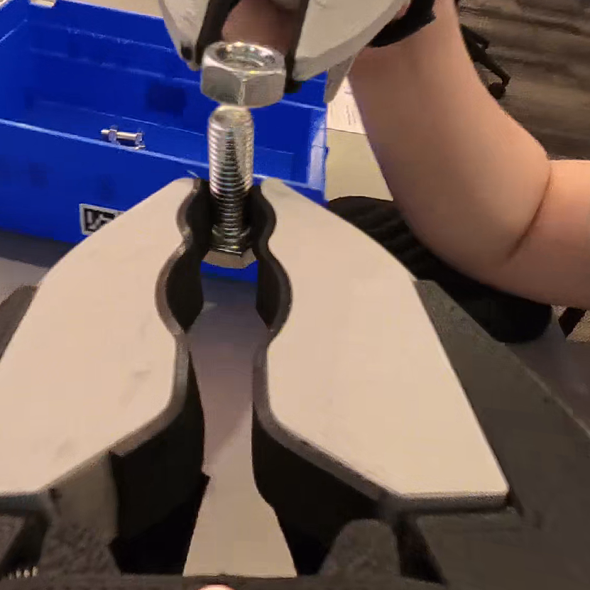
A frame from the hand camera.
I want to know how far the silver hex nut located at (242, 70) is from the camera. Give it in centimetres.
10.4
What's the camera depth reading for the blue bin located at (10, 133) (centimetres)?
32.3
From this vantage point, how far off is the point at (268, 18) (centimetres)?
19.5
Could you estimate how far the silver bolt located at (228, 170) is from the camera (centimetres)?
11.3
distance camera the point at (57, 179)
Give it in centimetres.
35.2
